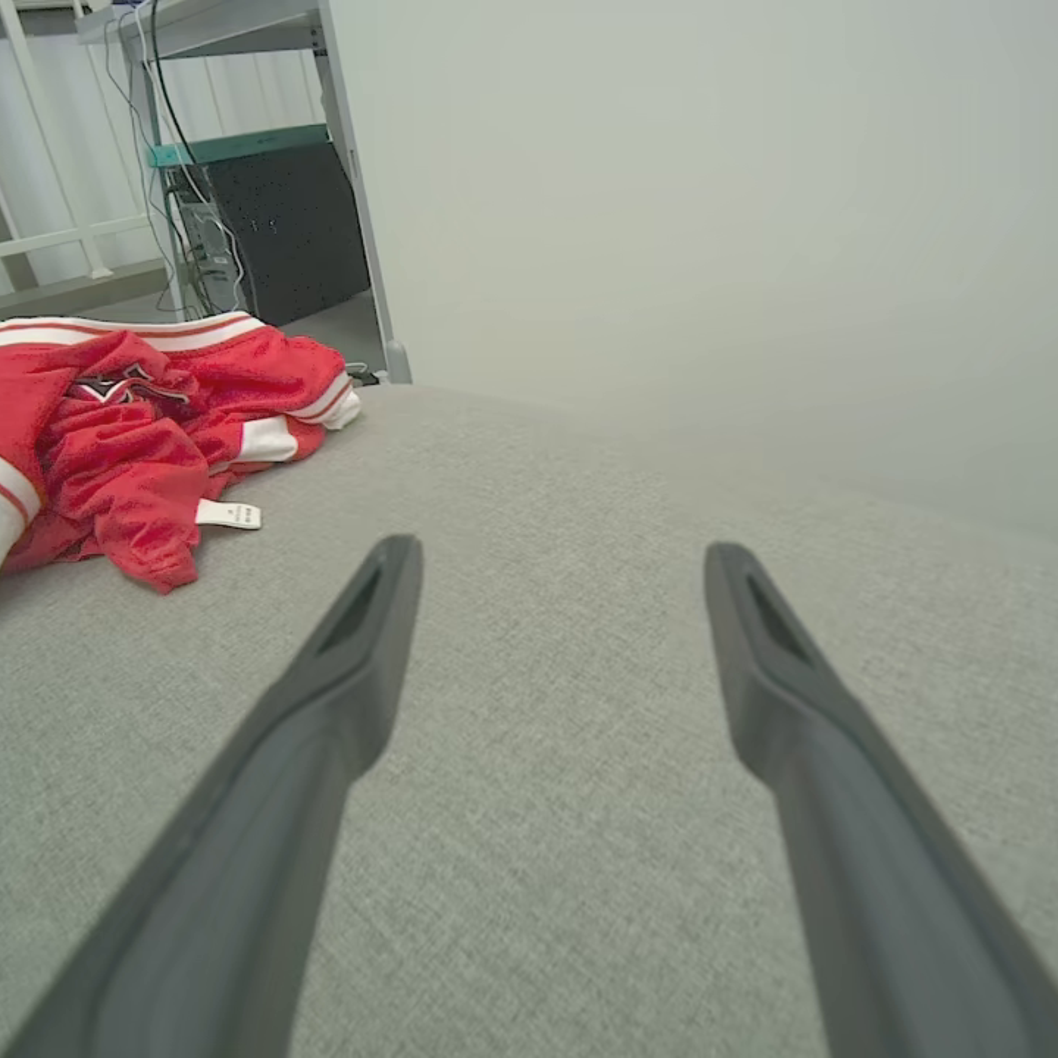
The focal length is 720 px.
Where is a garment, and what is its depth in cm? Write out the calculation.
Position in the image: (49, 443)
Edges: (13, 321), (87, 556)
Size in the image = sqrt((87 - 13)**2 + (556 - 321)**2) = 246 px
Real size ~ 12.8 cm
Depth = focal length * real size / size in the image = 720 * 12.8 / 246 = 37.5 cm
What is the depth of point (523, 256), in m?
0.865
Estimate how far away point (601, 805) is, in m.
0.215
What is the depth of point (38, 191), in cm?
255.5
